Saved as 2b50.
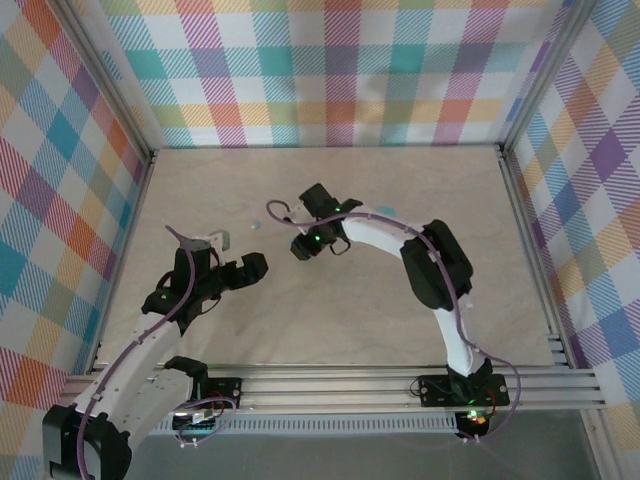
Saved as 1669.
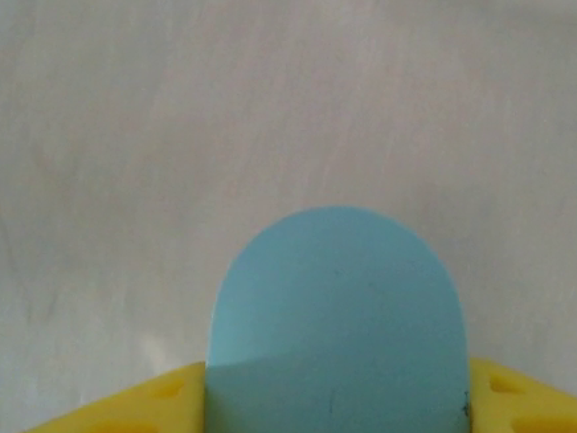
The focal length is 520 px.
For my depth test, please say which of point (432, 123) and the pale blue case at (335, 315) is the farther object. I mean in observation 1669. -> point (432, 123)
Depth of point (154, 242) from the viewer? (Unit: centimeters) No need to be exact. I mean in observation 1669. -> 15 centimeters
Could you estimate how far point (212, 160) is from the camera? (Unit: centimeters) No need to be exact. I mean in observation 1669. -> 14 centimeters
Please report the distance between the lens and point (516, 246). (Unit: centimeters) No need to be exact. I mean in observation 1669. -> 12 centimeters
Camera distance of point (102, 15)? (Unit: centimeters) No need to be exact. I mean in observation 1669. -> 16 centimeters
